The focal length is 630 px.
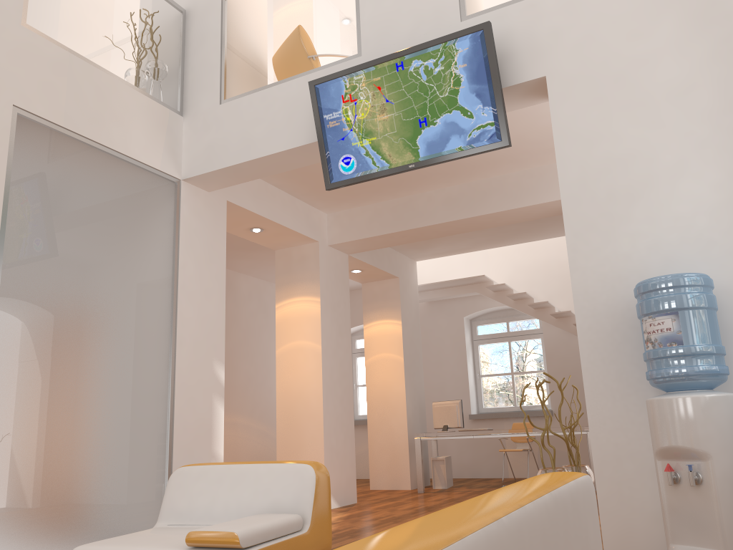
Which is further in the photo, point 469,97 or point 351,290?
point 351,290

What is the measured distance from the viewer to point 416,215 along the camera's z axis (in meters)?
7.16

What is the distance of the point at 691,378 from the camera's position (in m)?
3.02

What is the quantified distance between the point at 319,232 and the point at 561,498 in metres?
6.29

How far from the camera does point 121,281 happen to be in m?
4.81

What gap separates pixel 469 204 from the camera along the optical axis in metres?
6.88

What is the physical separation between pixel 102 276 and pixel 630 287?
11.8 feet

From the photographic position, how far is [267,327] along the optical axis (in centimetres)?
1077

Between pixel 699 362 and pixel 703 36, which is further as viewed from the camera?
pixel 703 36

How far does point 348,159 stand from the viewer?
182 inches

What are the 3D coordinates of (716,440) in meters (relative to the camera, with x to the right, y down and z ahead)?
(1.61, 0.76, 2.92)

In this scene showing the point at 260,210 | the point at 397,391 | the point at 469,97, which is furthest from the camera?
the point at 397,391

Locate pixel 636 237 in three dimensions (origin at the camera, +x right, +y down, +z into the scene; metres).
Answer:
(1.56, -0.22, 3.68)

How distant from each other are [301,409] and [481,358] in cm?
634

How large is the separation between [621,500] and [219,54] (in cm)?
469

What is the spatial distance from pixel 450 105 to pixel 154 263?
8.71 ft

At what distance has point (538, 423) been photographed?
9914 millimetres

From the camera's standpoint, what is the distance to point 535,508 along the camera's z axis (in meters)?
1.16

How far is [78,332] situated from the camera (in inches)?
173

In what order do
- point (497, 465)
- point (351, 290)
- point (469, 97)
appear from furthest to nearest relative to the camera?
1. point (351, 290)
2. point (497, 465)
3. point (469, 97)

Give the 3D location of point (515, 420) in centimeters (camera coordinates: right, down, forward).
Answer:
(237, 230, 1009)

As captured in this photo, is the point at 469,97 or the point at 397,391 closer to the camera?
the point at 469,97

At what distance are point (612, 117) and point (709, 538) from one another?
2373 mm
